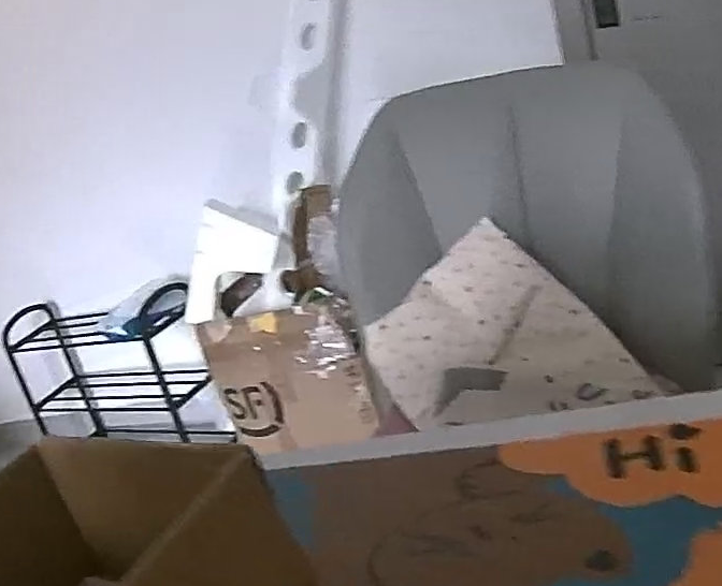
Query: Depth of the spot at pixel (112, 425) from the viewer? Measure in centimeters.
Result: 244.6 cm
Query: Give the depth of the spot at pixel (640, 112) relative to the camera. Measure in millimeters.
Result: 928 mm
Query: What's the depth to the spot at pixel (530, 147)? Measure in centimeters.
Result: 102.3 cm
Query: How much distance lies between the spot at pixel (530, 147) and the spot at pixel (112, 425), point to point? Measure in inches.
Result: 72.5 in
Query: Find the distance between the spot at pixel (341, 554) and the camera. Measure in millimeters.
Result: 408 mm
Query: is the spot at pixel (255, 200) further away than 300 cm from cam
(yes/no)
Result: No
